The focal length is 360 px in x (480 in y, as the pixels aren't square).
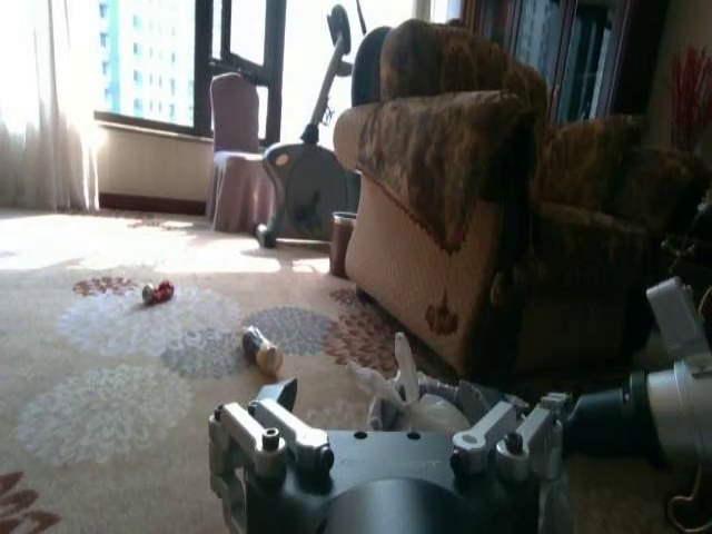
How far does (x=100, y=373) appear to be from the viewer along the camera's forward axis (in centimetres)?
93.3

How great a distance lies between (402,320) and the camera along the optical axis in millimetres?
1342

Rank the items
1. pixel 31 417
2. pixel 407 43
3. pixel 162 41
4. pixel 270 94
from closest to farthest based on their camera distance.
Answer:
pixel 31 417 < pixel 407 43 < pixel 162 41 < pixel 270 94

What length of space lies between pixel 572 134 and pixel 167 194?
9.306 feet

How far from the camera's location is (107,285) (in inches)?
56.91

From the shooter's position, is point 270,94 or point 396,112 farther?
point 270,94

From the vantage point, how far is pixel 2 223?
1994mm

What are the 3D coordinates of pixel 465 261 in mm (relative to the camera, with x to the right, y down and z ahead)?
(306, -22, 1055)

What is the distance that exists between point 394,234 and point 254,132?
2140 millimetres

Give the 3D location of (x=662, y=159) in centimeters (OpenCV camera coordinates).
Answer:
(118.9, -33.2, 141.3)

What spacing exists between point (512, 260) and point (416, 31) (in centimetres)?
90.5

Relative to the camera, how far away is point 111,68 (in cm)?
276.9

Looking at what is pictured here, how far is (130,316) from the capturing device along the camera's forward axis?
4.038ft

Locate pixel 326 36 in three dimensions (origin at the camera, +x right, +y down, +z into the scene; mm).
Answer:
(-328, -1687, 3436)

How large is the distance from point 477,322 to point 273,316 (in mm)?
768

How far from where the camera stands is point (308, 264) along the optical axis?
2.14 m

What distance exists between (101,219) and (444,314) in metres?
2.37

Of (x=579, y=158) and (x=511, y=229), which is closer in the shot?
(x=511, y=229)

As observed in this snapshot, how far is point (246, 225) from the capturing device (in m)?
2.69

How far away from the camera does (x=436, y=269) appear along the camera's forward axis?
1.17m

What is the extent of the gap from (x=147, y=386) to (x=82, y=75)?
246.5cm

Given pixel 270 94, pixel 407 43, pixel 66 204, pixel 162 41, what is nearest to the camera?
pixel 407 43

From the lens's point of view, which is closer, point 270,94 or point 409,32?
point 409,32
